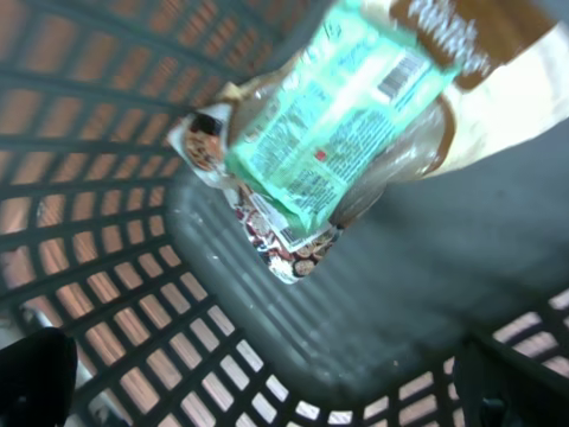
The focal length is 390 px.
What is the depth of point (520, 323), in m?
0.222
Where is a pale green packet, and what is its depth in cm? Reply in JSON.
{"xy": [363, 83], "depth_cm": 21.3}
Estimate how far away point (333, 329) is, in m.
0.299
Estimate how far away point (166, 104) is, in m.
0.240
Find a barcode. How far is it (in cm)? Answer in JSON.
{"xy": [410, 65], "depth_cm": 20.4}
